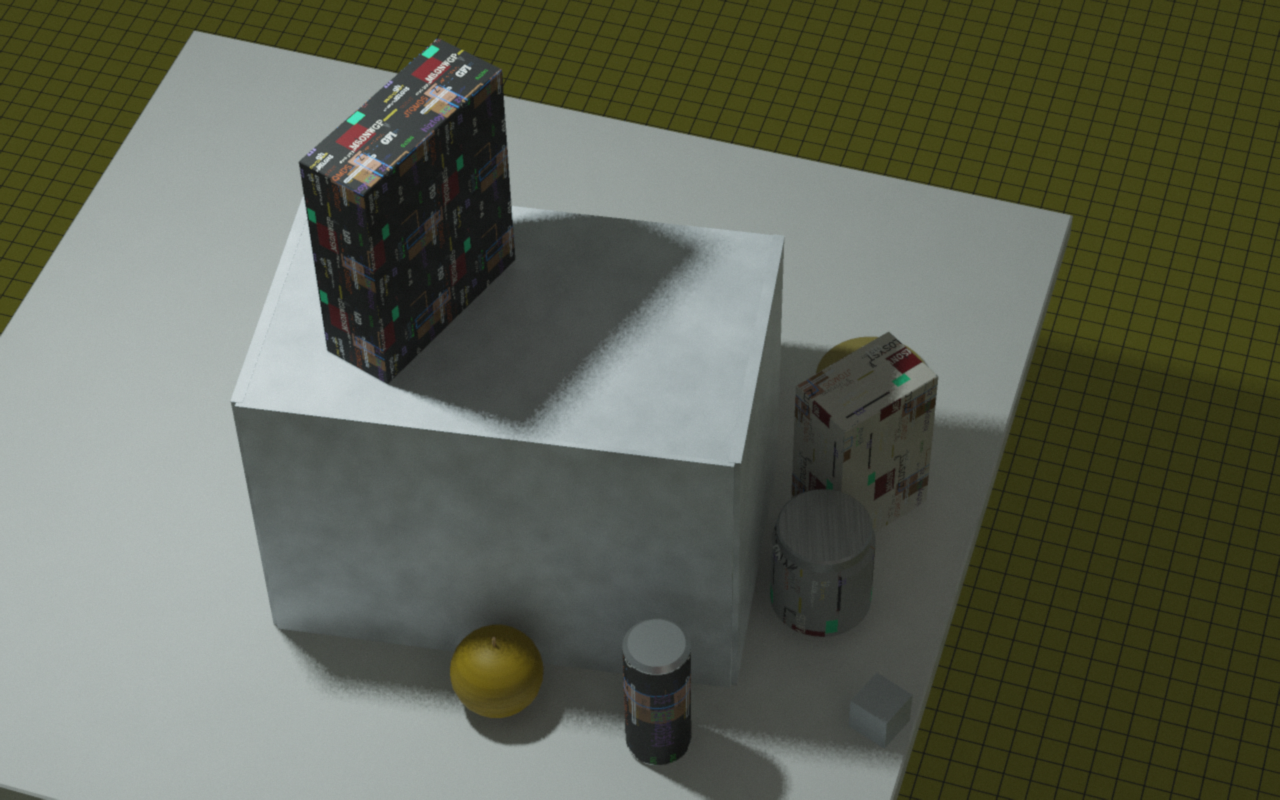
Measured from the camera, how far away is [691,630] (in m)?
2.234

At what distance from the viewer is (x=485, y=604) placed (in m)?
2.255

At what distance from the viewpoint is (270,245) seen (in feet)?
8.612

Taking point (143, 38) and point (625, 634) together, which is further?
point (143, 38)

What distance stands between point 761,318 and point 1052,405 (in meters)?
1.205

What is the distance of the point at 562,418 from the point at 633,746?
0.295 m

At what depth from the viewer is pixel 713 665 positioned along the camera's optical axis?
7.431ft

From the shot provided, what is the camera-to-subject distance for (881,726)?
7.299 feet

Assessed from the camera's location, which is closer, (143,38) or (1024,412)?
(1024,412)

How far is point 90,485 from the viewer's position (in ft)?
7.994

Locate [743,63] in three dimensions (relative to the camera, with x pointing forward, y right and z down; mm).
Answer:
(3705, 137, -447)

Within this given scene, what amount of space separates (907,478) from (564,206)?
48.6cm

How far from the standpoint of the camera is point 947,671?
10.019 ft

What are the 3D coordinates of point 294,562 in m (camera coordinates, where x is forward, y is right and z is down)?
(2.257, -0.280, 0.131)

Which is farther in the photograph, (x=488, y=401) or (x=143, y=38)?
(x=143, y=38)

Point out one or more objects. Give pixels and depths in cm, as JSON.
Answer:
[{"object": "can", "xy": [657, 691], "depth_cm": 215.4}]

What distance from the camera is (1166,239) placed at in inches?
136.98

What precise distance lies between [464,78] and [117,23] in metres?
1.839
